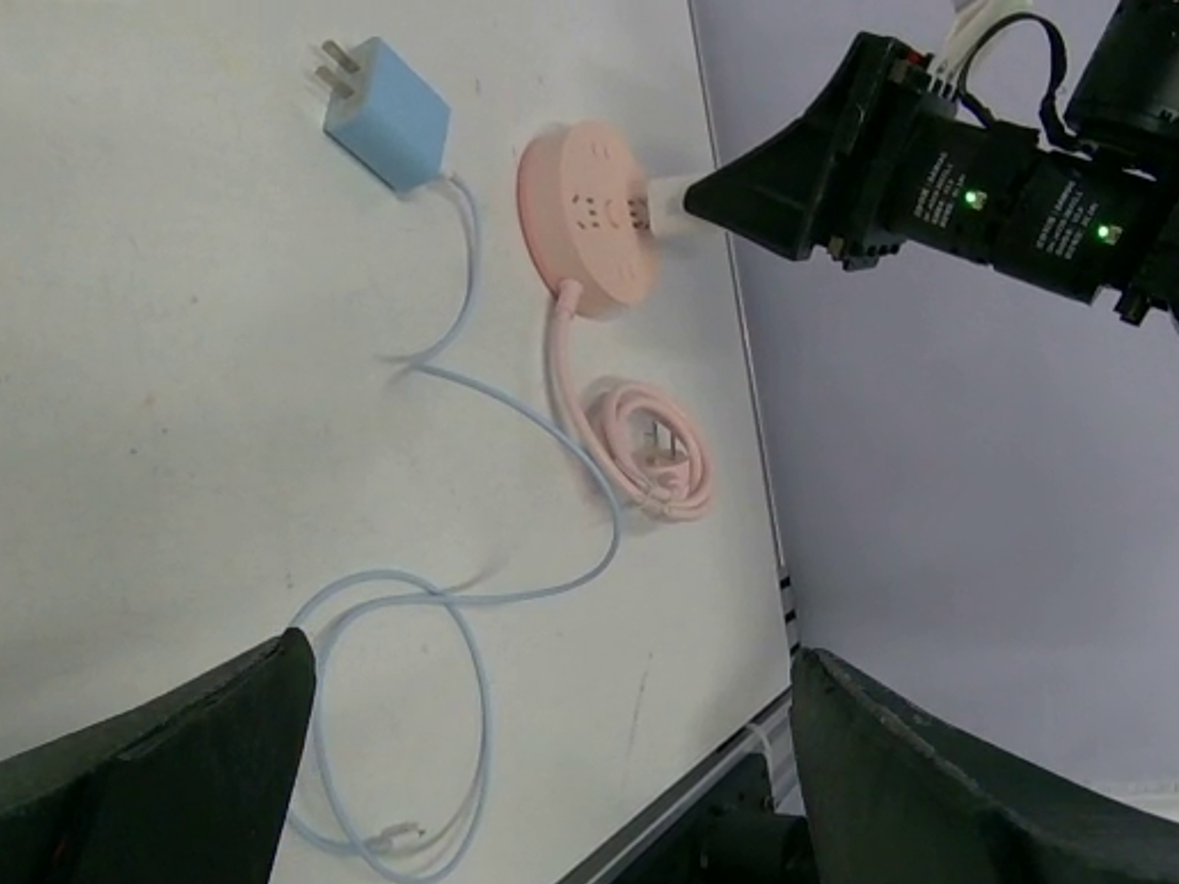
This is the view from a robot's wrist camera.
- From the camera's view, which side of the round pink socket located at (591,211) should you push, left or right, to slide it away from the plug located at (388,115)?
= left
- Imagine looking back at the camera from the far side of the scene. Would the plug located at (388,115) be on your left or right compared to the round pink socket located at (591,211)?
= right
